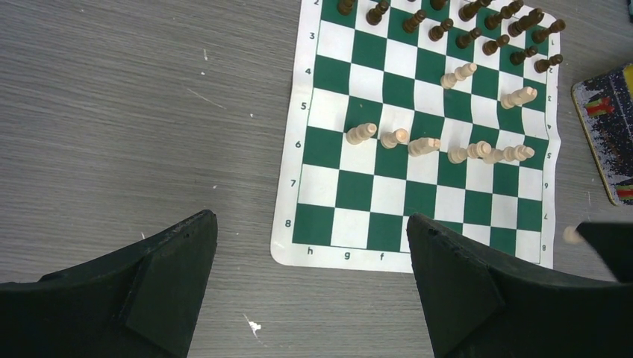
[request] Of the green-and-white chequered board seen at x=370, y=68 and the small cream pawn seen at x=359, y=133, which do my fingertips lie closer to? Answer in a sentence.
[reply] Comparing the green-and-white chequered board with the small cream pawn seen at x=359, y=133, the fingertips are nearer to the small cream pawn.
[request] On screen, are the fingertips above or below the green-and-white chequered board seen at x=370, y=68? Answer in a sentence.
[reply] In the shot, the fingertips are below the green-and-white chequered board seen at x=370, y=68.
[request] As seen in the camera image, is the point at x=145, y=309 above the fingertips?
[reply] No.
